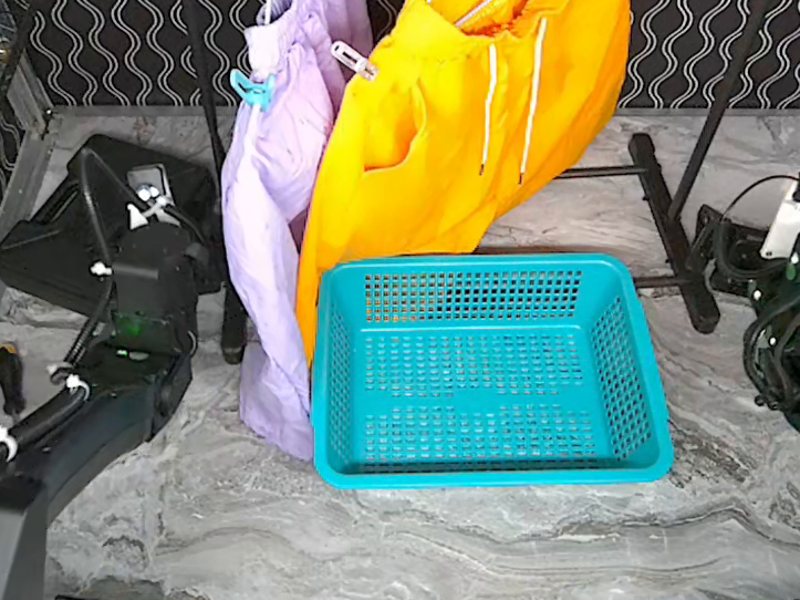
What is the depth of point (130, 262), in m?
0.67
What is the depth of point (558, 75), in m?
0.92
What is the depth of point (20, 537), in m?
0.44
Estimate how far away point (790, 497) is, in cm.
87.9
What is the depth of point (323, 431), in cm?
81.7
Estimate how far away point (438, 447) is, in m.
0.91
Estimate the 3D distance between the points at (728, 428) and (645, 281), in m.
0.20
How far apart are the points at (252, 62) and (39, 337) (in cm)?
58.3
